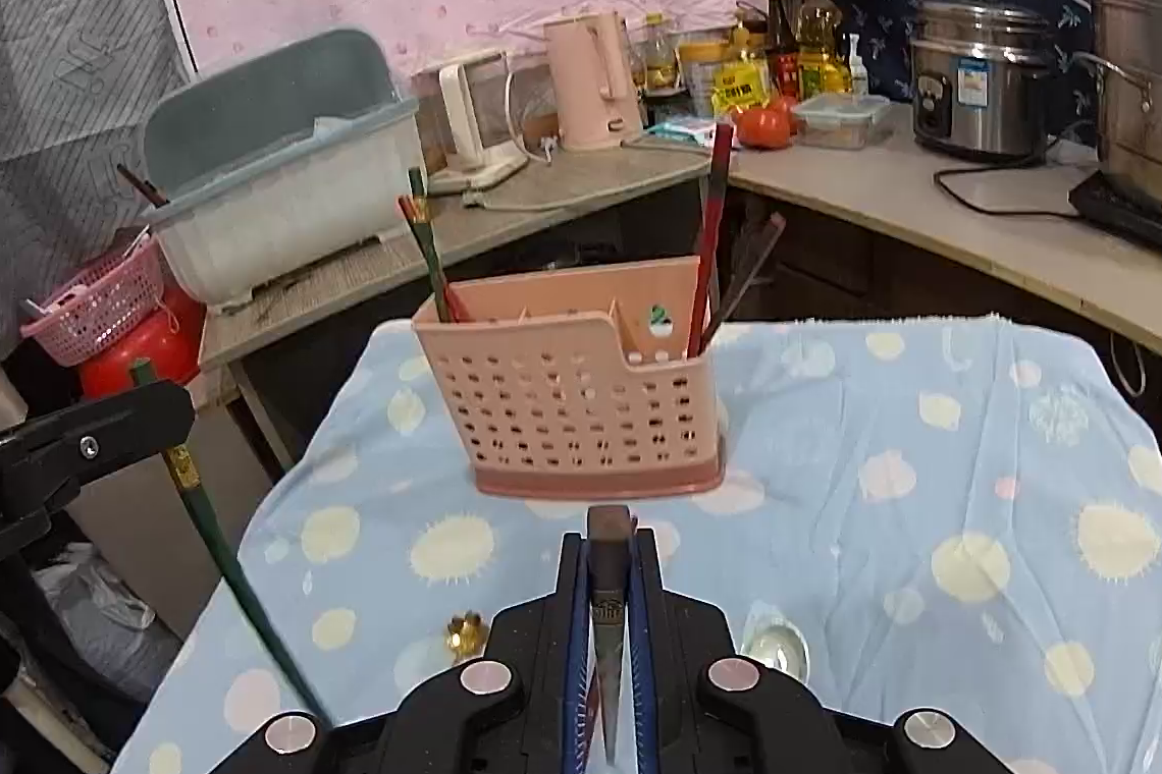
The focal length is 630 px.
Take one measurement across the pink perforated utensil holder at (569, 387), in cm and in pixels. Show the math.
True size ≈ 15.9 cm
Edges: (554, 271), (580, 499)
Size in pixels = √((580 - 554)² + (499 - 271)²) = 229 px
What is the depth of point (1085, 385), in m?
0.401
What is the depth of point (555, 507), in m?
0.446
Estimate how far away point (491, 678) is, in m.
0.076
